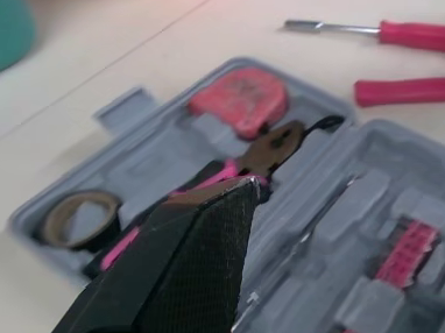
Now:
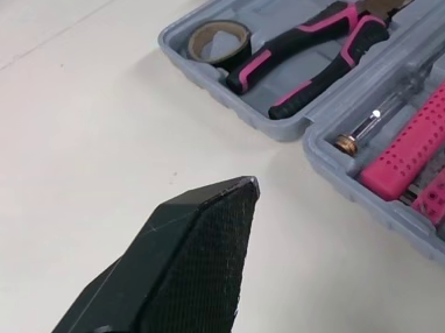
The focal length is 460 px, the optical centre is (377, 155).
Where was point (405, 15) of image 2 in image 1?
[287, 170]
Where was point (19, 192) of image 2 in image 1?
out of view
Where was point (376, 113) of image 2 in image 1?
[254, 296]
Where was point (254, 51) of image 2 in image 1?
[123, 228]
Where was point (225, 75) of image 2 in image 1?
[87, 261]
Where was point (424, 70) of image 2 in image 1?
[307, 234]
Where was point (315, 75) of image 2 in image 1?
hidden
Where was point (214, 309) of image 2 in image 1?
on the gripper
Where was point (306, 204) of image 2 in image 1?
out of view
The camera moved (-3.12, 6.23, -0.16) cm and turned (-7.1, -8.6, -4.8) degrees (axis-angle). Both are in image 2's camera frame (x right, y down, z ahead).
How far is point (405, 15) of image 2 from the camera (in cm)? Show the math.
Same point in image 1: (287, 170)
Lens distortion: small
With the camera's turn undone = (287, 170) rotated by (7.1, 8.6, 4.8) degrees = (358, 108)
Disparity in y = 108 - 15 = 93 px
Pixels from centre = 108 - 155 = -47 px
Depth = (focal length × move down - pixels from centre × move ahead) / disparity = (460 × 6.23 - (-47) × (-0.16)) / 93 = (2865.8 - 7.52) / 93 = 2858.28 / 93 = 30.7 cm
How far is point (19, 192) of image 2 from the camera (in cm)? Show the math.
Same point in image 1: out of view, so can't triangulate
Depth ≈ 24.6 cm
